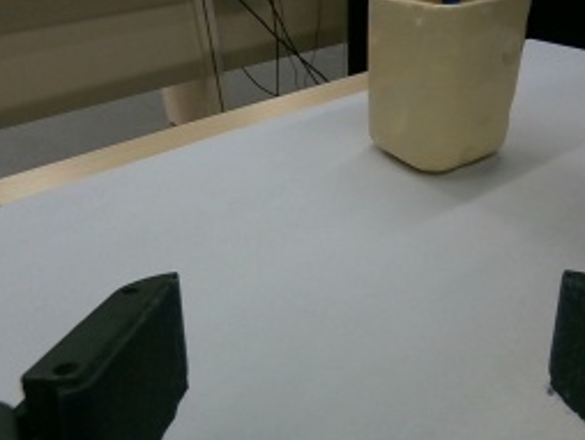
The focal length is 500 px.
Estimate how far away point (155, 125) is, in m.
2.198
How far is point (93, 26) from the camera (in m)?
1.416
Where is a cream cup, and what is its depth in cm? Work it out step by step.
Location: (445, 74)
Opposite edges: (369, 81), (517, 81)
Size in pixels = 517 - 369 = 148 px
True size: about 9.8 cm
Distance = focal length * true size / size in pixels = 500 * 9.8 / 148 = 33.1 cm
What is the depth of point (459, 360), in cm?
22.6
